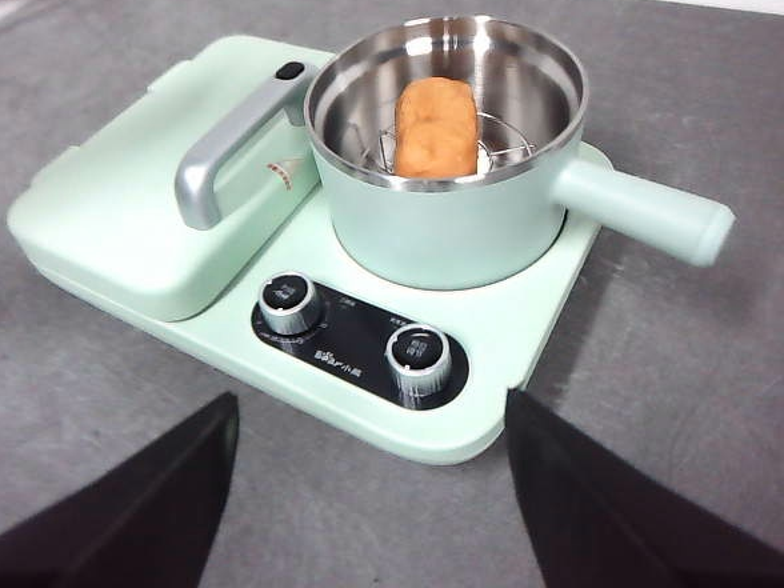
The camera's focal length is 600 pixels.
**Question:** From fingertips to the potato, what's the distance? No need to be exact.
**Answer:** I'd put it at 0.23 m.

